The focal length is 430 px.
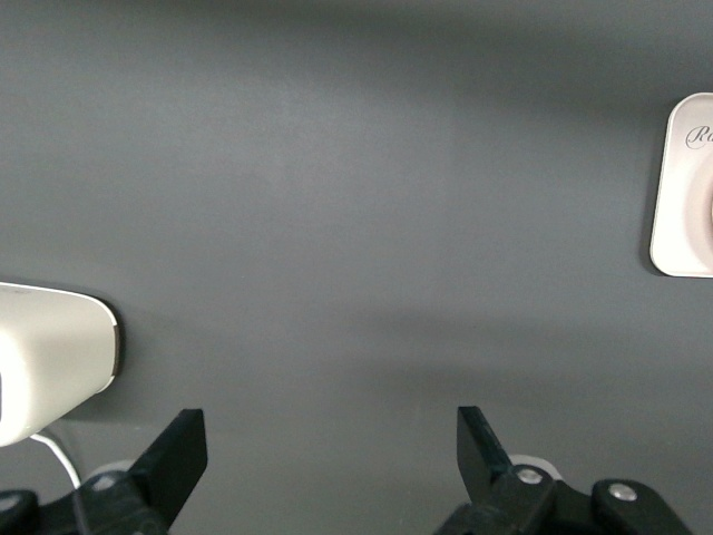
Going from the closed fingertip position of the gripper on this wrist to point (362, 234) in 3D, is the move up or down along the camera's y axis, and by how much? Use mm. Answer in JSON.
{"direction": "up", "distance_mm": 110}

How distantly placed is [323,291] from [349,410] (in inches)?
6.63

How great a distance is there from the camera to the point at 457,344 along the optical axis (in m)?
0.570

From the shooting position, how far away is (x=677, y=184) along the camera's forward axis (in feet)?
1.719

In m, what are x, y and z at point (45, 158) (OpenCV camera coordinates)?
(-0.399, -0.144, 0.542)

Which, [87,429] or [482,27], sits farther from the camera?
[87,429]

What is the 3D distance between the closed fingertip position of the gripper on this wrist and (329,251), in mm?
401

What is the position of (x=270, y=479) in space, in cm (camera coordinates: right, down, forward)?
(-12.7, 29.3, 60.6)

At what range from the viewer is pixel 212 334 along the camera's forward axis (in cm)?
57.4

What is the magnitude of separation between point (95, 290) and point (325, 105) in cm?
38.6

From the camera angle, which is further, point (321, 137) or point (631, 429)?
point (631, 429)

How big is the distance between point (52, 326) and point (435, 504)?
1.758 feet

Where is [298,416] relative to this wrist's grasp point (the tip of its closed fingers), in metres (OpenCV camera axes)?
(-0.074, 0.135, 0.426)

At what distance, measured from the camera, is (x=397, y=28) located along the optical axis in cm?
51.1

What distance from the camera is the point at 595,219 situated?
0.540 meters

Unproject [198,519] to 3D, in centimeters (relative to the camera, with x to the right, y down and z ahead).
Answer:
(-23.3, 35.8, 61.8)

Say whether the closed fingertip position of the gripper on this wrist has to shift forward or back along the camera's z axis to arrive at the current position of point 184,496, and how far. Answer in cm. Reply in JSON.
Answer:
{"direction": "back", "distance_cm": 3.3}

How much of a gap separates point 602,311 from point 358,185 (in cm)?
35.6

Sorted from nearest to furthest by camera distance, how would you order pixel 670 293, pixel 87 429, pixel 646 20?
1. pixel 646 20
2. pixel 670 293
3. pixel 87 429

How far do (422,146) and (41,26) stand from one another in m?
0.482

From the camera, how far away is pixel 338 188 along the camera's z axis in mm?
541

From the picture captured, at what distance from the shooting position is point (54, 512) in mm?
104

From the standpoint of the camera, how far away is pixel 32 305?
0.493m

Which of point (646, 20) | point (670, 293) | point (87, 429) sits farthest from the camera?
point (87, 429)

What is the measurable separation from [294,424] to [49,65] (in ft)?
1.803

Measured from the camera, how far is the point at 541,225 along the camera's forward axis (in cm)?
54.3

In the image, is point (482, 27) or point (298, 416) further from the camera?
point (298, 416)
